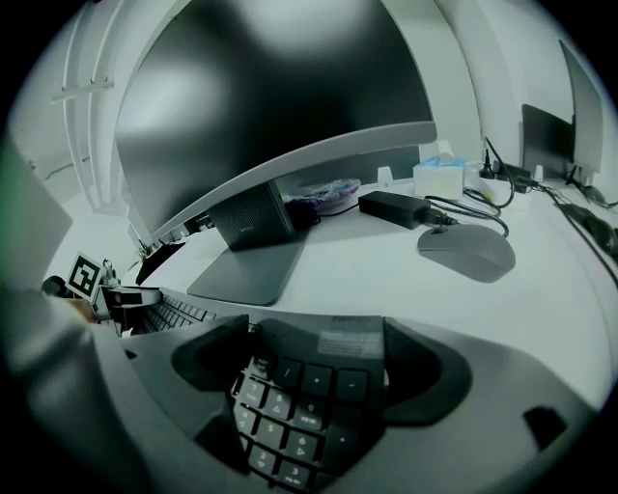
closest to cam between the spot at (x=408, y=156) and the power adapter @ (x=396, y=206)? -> When the spot at (x=408, y=156) and the power adapter @ (x=396, y=206) are compared by distance to the camera, the closer is the power adapter @ (x=396, y=206).
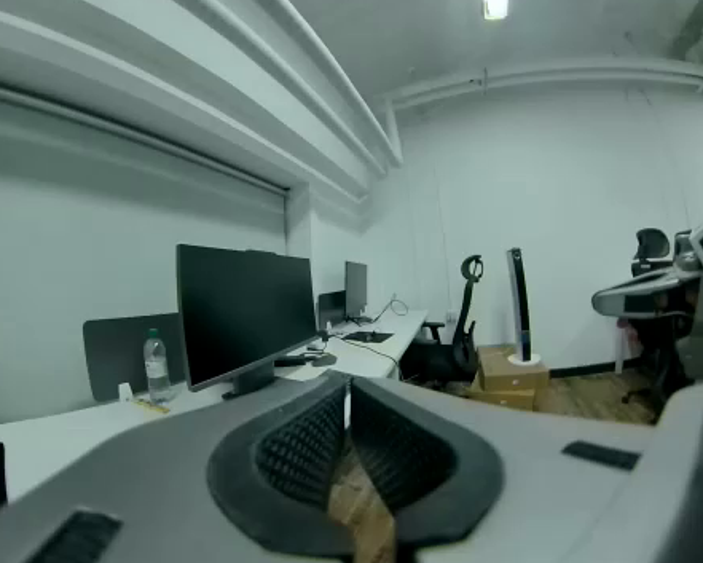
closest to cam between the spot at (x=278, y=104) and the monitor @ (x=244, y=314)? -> When the spot at (x=278, y=104) and the monitor @ (x=244, y=314) are compared by distance to the camera, the closer is the monitor @ (x=244, y=314).
